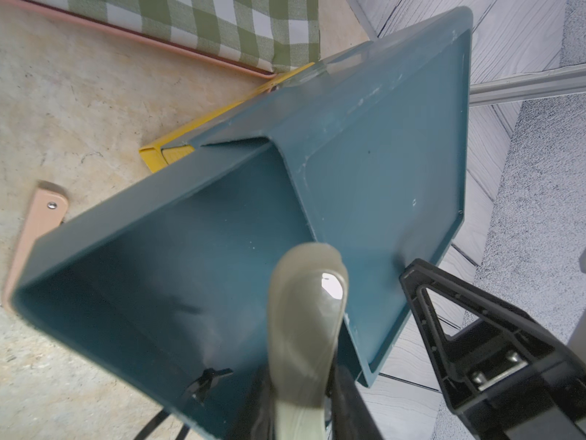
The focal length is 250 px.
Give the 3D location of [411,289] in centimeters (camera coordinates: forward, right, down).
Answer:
(15.7, 7.7, 4.2)

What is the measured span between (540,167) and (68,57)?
2.303 ft

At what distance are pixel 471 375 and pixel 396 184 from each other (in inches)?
4.14

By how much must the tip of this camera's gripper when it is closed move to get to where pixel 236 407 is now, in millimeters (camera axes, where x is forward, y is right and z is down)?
(69, -39, 64)

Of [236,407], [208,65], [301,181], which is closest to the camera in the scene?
[301,181]

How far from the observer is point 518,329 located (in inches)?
4.80

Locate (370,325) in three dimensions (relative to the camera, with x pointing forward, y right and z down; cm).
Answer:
(16.4, 5.2, 6.7)

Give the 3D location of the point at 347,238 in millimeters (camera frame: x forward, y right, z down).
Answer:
(127, 28, 9)

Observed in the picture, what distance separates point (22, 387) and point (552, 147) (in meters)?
0.811

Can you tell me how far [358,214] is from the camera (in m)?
0.130

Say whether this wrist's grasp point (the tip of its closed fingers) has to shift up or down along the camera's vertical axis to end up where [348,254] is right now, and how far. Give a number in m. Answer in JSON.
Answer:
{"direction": "up", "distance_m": 0.037}

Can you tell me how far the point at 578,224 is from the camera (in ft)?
1.371

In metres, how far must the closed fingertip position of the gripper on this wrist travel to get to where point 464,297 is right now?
0.108

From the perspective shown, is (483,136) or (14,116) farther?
(483,136)

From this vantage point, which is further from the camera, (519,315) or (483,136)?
(483,136)

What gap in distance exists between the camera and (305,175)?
0.329 feet

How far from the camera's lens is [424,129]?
0.538ft

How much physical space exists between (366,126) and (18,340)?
0.320m

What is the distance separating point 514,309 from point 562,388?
1.44 inches

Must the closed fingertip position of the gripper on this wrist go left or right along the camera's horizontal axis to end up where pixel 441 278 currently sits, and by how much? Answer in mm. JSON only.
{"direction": "right", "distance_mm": 87}

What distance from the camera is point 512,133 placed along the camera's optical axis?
0.508 meters

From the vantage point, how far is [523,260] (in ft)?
1.507

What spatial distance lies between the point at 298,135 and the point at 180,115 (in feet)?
0.754

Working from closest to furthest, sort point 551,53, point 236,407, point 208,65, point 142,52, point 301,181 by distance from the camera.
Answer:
point 301,181
point 236,407
point 142,52
point 208,65
point 551,53

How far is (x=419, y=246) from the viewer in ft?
0.645

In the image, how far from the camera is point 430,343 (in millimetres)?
142

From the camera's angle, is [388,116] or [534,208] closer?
[388,116]
